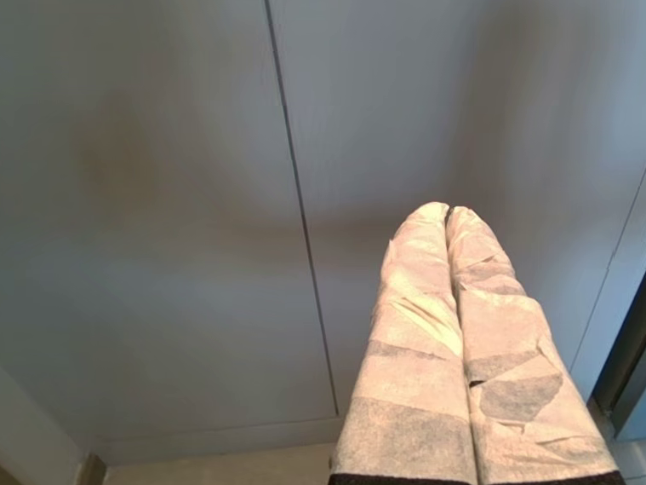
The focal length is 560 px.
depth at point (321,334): 36.4 in.
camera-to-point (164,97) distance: 24.0 in.
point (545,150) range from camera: 26.5 in.
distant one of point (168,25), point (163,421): Point (163,421).
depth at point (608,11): 21.6 in.
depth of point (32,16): 21.6 in.
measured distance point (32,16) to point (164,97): 5.0 in.
